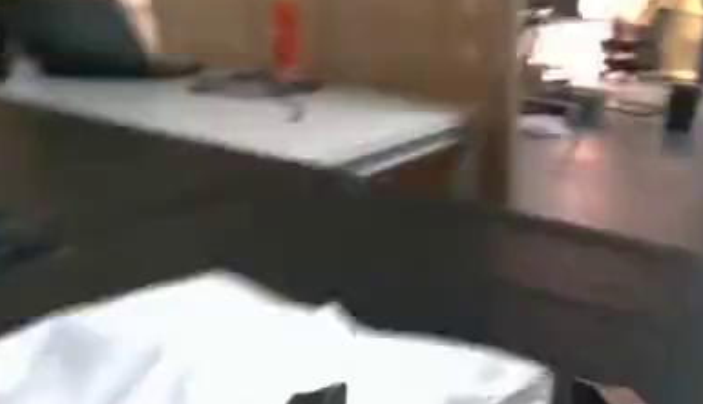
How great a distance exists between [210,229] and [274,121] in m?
0.585

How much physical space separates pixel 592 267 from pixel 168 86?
1351mm

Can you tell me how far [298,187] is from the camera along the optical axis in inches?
30.10

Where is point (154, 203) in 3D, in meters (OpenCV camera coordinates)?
(-0.222, 0.004, 0.718)

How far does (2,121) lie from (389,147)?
699mm

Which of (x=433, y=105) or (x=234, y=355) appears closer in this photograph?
(x=234, y=355)

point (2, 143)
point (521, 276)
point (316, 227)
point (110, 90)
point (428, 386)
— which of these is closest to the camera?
point (428, 386)

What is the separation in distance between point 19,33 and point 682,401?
1.864 meters

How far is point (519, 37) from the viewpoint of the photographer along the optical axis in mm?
1100

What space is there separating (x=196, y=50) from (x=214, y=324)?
2.090m

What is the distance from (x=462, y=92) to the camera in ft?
4.862

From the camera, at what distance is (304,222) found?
649 millimetres

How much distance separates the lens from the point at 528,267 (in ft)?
1.702

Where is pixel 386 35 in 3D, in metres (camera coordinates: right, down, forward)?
(0.097, -0.435, 1.612)

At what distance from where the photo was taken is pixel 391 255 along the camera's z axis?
560 mm

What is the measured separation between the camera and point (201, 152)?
0.941 m

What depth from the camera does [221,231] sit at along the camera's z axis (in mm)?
630

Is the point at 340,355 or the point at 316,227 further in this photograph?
the point at 316,227

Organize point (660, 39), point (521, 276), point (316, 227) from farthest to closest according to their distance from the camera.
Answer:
point (660, 39), point (316, 227), point (521, 276)

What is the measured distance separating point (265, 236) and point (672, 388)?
0.400 m

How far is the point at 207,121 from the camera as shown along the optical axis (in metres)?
1.193

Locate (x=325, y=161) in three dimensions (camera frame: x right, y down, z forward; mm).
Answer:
(-37, -61, 950)

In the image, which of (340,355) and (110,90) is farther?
(110,90)
